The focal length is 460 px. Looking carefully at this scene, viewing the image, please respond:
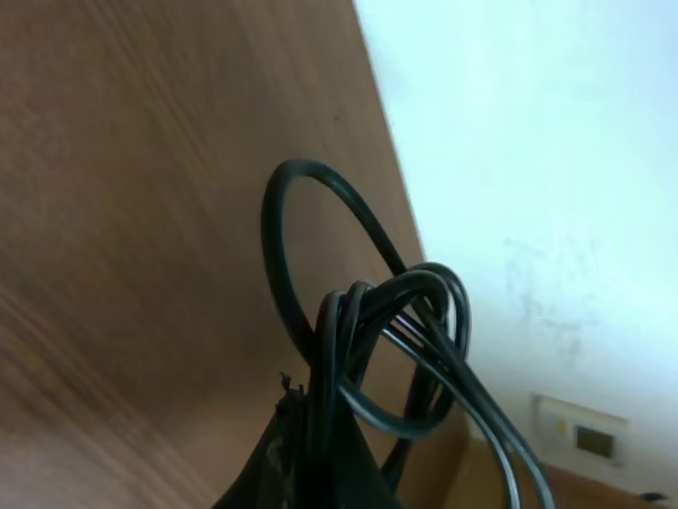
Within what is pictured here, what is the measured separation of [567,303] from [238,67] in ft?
1.565

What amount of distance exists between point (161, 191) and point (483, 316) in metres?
0.517

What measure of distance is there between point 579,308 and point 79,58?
576mm

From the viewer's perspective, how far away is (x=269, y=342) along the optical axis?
0.404 meters

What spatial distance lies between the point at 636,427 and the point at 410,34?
636 millimetres

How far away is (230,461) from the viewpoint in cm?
38.2

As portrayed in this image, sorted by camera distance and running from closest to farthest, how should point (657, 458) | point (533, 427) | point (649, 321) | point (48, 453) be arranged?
point (48, 453) → point (649, 321) → point (657, 458) → point (533, 427)

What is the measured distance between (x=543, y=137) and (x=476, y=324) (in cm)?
33.5

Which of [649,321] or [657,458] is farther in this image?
[657,458]

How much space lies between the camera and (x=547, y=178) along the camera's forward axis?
1.558 feet

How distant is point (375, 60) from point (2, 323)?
40.1cm

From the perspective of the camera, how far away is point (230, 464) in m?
0.382

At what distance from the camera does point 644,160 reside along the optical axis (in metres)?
0.415

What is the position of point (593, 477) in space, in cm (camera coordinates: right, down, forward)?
(44.9, 39.3, 81.7)

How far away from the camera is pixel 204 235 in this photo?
1.086 ft

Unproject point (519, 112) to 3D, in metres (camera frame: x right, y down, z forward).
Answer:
(0.171, -0.135, 0.440)

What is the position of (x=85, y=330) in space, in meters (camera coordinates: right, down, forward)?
(-0.152, 0.045, 0.267)

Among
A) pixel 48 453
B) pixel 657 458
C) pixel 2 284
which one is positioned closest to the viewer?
pixel 2 284

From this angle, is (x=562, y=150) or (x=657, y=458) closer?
(x=562, y=150)

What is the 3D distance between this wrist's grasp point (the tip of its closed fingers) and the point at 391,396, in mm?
536

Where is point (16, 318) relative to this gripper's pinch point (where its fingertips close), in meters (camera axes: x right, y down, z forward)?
(-0.167, 0.000, 0.140)

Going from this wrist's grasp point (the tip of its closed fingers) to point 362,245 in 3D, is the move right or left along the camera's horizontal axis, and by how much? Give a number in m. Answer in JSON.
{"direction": "right", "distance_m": 0.029}

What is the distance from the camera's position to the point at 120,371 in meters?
0.289

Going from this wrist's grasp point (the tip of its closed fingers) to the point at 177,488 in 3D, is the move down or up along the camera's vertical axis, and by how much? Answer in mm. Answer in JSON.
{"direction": "down", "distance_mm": 142}

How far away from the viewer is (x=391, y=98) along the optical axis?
49.7 cm

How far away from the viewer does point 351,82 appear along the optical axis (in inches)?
17.87

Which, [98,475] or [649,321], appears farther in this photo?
[649,321]
